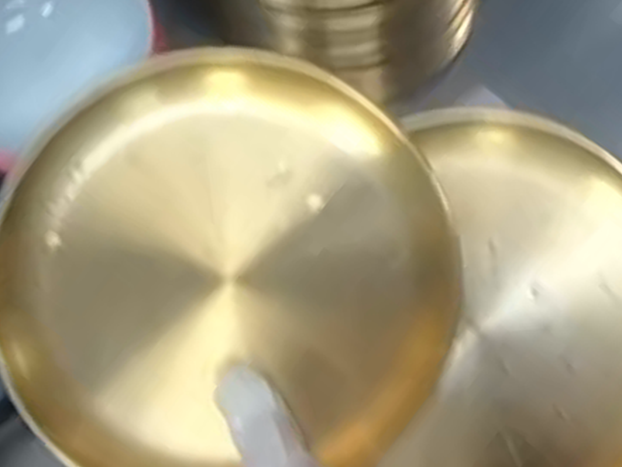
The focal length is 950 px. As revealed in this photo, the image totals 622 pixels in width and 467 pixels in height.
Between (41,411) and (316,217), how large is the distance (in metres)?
0.120

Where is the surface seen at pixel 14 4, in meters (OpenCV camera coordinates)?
(-0.161, -0.124, 0.530)

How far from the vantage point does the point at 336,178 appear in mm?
361

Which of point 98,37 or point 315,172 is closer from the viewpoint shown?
point 315,172

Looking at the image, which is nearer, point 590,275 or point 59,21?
point 590,275

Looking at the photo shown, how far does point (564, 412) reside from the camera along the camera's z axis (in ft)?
1.218

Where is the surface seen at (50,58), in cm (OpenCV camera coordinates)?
(-14.5, -9.7, 54.2)

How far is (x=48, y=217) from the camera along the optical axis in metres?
0.355

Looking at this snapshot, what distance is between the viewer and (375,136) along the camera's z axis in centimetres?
36.0

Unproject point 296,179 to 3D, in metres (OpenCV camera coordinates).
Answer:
(-0.005, -0.020, 0.362)

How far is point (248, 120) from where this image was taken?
1.187 ft

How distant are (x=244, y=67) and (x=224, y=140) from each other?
2.8 centimetres

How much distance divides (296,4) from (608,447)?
0.267 meters

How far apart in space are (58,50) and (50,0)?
0.027 meters

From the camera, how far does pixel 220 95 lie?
360 mm

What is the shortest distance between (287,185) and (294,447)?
0.099 m

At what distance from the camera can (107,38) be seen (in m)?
0.555

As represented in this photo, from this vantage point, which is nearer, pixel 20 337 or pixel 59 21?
pixel 20 337

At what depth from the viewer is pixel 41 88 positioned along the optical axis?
1.779 feet

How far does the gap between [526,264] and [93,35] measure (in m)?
0.304

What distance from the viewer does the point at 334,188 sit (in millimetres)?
361
